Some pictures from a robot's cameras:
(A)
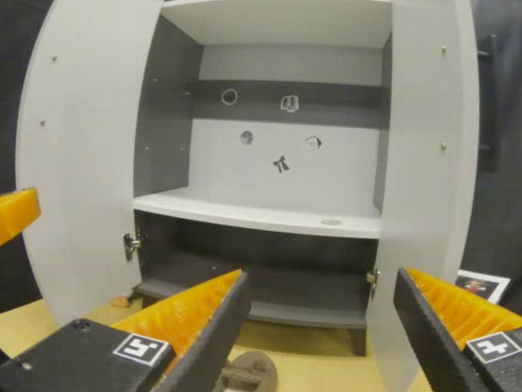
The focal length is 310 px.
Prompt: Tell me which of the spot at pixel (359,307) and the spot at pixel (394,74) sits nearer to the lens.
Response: spot at pixel (394,74)

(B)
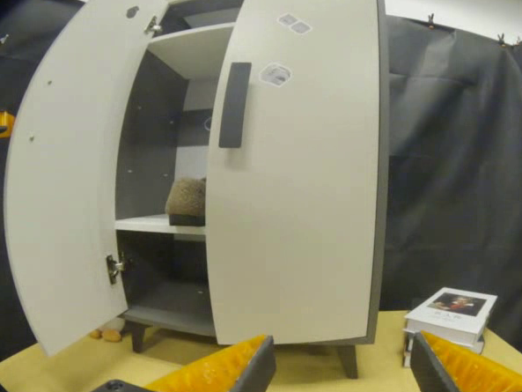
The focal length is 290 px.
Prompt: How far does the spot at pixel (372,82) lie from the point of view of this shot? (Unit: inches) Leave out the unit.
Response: 15.7

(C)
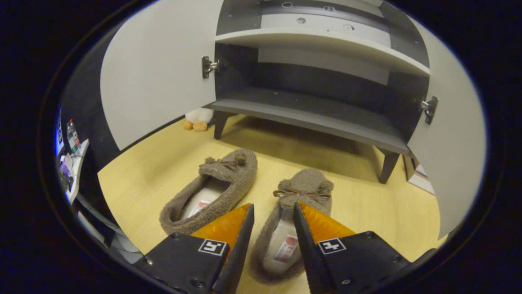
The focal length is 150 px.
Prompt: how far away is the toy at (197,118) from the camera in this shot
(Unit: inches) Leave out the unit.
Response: 17.9

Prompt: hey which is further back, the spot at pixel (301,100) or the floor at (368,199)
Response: spot at pixel (301,100)

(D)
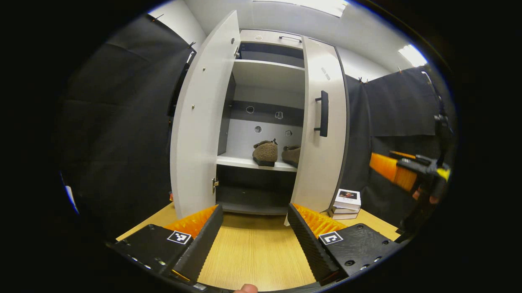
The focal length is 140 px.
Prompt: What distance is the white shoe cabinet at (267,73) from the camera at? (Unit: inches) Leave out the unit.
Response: 20.0

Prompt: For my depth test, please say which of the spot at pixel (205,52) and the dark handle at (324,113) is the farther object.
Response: dark handle at (324,113)

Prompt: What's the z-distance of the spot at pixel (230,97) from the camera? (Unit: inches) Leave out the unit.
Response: 23.0

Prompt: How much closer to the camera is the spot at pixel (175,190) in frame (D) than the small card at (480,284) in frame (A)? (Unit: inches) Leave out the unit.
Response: 15.7

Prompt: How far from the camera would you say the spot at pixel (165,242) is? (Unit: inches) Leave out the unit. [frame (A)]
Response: 27.5

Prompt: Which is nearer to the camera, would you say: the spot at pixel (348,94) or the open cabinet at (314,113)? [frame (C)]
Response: open cabinet at (314,113)

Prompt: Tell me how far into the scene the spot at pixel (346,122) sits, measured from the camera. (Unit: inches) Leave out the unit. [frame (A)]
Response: 26.5

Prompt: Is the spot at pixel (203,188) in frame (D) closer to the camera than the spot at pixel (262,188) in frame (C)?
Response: nope

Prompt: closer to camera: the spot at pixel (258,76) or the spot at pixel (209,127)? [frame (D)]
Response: spot at pixel (209,127)

